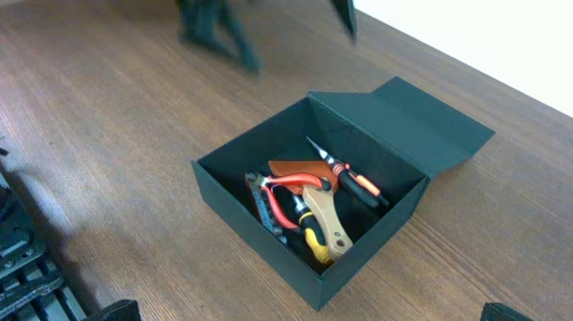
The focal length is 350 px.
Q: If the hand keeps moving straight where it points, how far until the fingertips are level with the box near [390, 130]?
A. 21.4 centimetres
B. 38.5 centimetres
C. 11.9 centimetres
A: B. 38.5 centimetres
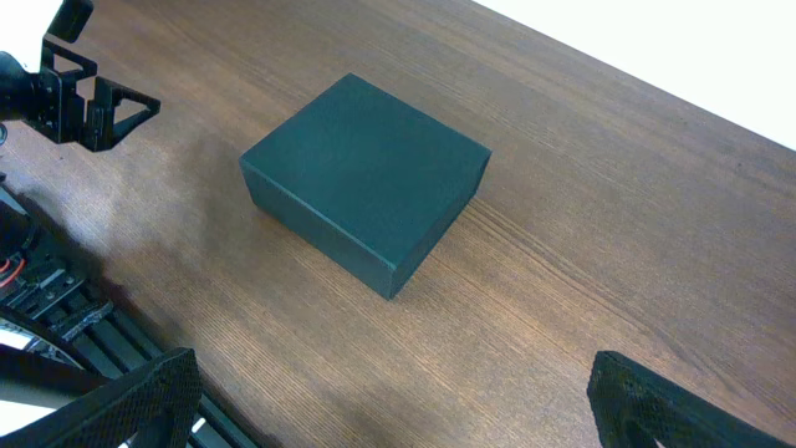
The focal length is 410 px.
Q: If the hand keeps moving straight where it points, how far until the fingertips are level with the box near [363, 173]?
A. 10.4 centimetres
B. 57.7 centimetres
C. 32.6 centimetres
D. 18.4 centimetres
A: C. 32.6 centimetres
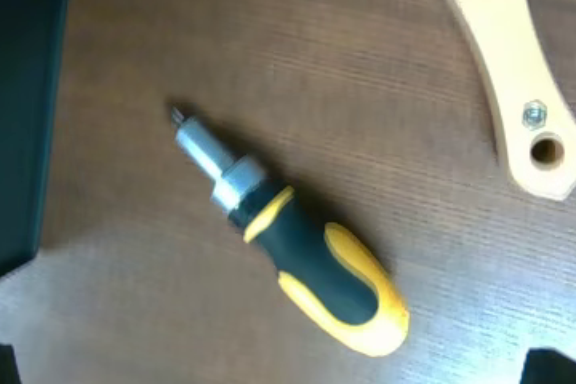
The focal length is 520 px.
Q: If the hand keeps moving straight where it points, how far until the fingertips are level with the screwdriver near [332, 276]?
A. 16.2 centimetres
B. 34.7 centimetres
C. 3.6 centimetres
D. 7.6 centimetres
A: D. 7.6 centimetres
